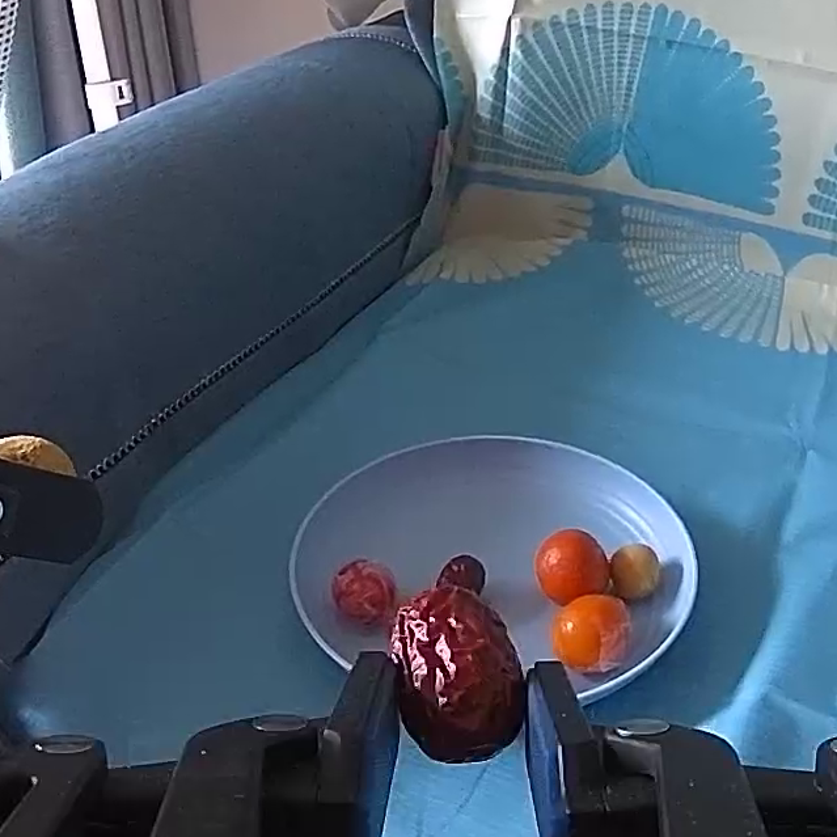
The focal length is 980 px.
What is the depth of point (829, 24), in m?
0.67
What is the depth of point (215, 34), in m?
1.14
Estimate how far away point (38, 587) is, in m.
0.44
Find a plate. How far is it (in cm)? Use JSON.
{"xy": [423, 504], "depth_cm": 52.0}
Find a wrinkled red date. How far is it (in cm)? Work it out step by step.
Location: (460, 671)
Edges: (398, 681), (519, 663)
Span in pixels = √((519 - 398)² + (681 - 663)²) = 122 px
Real span ≈ 1.7 cm
Distance from the camera = focal length · real span / span in pixels = 980 · 1.7 / 122 = 13.7 cm
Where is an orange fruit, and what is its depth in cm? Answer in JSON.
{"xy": [570, 558], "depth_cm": 45.5}
